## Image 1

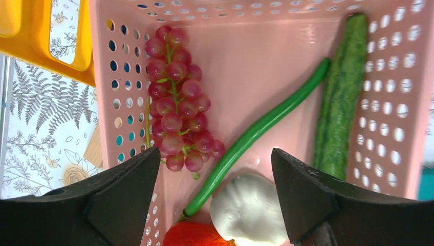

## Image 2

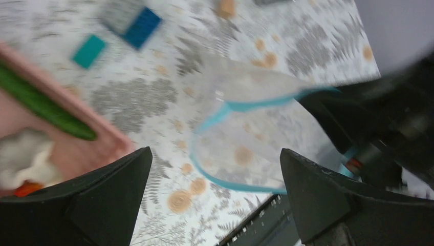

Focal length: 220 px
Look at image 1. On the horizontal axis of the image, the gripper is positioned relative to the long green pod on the left.
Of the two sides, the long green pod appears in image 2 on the left.
